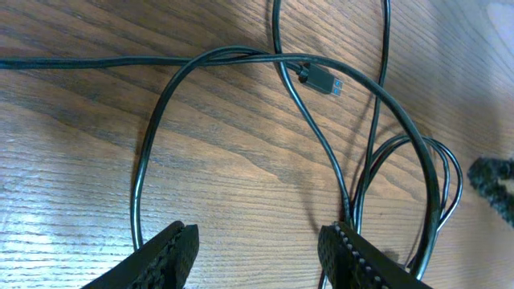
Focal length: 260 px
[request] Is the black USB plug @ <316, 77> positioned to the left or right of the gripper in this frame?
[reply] Hmm, right.
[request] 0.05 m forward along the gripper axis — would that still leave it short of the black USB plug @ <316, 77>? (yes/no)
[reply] Yes
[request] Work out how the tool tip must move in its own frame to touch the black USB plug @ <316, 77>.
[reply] The gripper should go 0.041 m to the right, 0.034 m up and 0.115 m forward.
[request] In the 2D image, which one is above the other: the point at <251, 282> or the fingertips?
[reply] The fingertips appear above the point at <251, 282> in the 2D image.
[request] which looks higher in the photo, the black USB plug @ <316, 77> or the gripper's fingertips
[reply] The black USB plug @ <316, 77> is higher in the photo.
